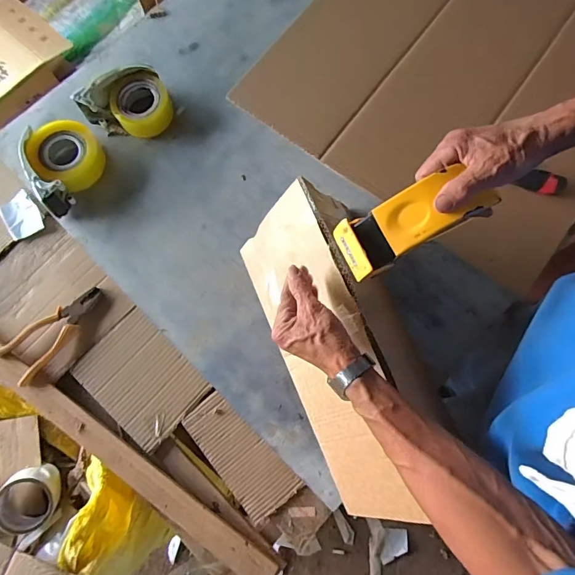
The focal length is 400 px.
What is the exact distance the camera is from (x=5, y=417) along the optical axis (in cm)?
68.6

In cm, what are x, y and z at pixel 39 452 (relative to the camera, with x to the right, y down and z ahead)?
(-42.2, 28.0, 68.6)

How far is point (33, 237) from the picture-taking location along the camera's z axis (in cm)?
72.7

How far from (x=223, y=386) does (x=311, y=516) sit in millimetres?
252

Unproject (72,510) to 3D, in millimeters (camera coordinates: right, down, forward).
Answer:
(-352, 365, 660)

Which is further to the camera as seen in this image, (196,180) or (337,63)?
(337,63)

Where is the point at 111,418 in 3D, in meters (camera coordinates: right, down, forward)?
(-0.290, 0.215, 0.662)

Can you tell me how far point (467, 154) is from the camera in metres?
0.404

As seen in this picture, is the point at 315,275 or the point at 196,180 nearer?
the point at 315,275

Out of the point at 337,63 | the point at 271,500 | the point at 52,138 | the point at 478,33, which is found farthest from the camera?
the point at 337,63

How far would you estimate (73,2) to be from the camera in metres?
1.649

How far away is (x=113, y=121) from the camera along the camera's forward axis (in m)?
0.779

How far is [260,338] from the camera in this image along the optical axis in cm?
70.4

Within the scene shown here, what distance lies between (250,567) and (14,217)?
0.719 meters

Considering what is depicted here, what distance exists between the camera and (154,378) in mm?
681

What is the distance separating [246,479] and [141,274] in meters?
0.390

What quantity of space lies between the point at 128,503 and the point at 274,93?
94.1 cm

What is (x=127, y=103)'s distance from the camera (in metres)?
0.761

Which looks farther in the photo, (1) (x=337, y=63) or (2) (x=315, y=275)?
(1) (x=337, y=63)

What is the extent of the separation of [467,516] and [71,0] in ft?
7.083

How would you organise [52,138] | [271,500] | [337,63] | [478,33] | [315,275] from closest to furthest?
[315,275] < [271,500] < [52,138] < [478,33] < [337,63]

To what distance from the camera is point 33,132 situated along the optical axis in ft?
2.322

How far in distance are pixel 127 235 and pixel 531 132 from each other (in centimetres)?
62.9
